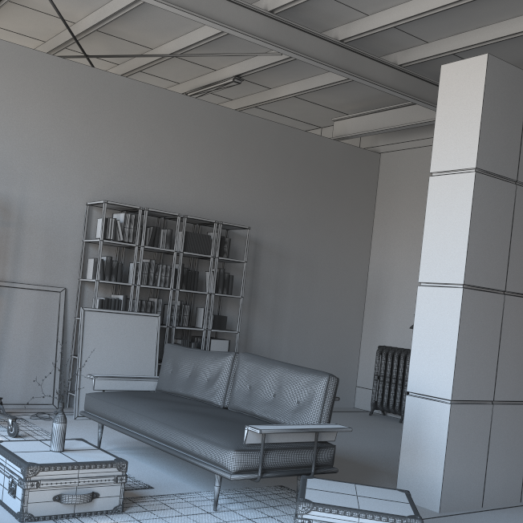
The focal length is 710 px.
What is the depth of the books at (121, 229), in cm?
775.9
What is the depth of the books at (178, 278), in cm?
825.6
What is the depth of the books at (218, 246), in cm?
845.2
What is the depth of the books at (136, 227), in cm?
783.4
